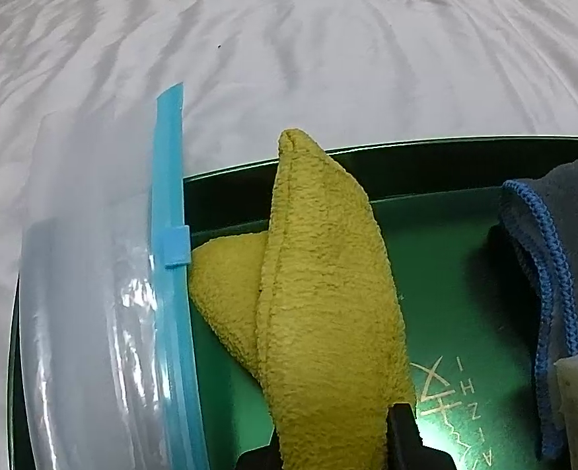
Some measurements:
What's the distance from my viewpoint to the blue slider at pixel column 173, row 246? Answer in centimeters. Round it. Use a full sentence. Relative to the camera, the blue slider at pixel column 173, row 246 sits at a depth of 12 cm.
Which of the green tray at pixel column 456, row 238 or the white wrinkled bed sheet at pixel column 270, row 14 is the shorter distance from the camera? Use a full sentence. Measured from the camera, the closer of the green tray at pixel column 456, row 238 and the white wrinkled bed sheet at pixel column 270, row 14 is the green tray.
How far away from the viewer does the folded yellow towel at pixel column 329, row 319 sit? Answer in centimeters. Round it. Use a full sentence. The depth of the folded yellow towel at pixel column 329, row 319 is 10 cm.
Camera-to-point at column 46, row 297 range? Answer in centimeters. Round it. Use a full sentence. Seen from the camera, the point at column 46, row 297 lies at a depth of 11 cm.
Checking: how far is the point at column 153, row 210 from my camera right now? Answer in centimeters. Round it. Use a full sentence. The camera sees the point at column 153, row 210 at a depth of 13 cm.
Next: the point at column 503, row 8 or the point at column 296, row 141, which is closer to the camera? Use a full sentence. Looking at the point at column 503, row 8 and the point at column 296, row 141, what sits nearer the lens is the point at column 296, row 141.
From the camera's viewpoint, is the point at column 407, row 36 closer in than the point at column 4, row 428? no
